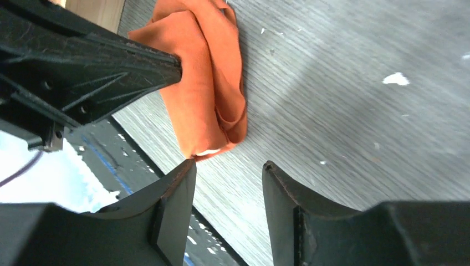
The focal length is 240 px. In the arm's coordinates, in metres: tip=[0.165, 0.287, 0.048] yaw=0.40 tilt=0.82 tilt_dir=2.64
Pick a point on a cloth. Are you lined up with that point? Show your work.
Cloth: at (190, 30)
Where the gripper would land if it went straight down: (257, 148)
Gap right in the image ≈ -0.046 m
Gap up in the image ≈ 0.084 m
Image right, in the arm's axes = (cos(yaw), sin(yaw)) = (cos(0.40), sin(0.40)) = (0.921, 0.389)
Image up, in the arm's axes = (-sin(yaw), cos(yaw)) = (-0.389, 0.921)
Move = gap right × image right + gap up × image up = -0.046 × (0.921, 0.389) + 0.084 × (-0.389, 0.921) = (-0.075, 0.059) m
New position = tip + move = (0.165, 0.287) + (-0.075, 0.059) = (0.090, 0.346) m
Length of the move = √((-0.075)² + 0.059²) = 0.095 m
Lined up (within 0.02 m)? 0.095 ≥ 0.02, so no
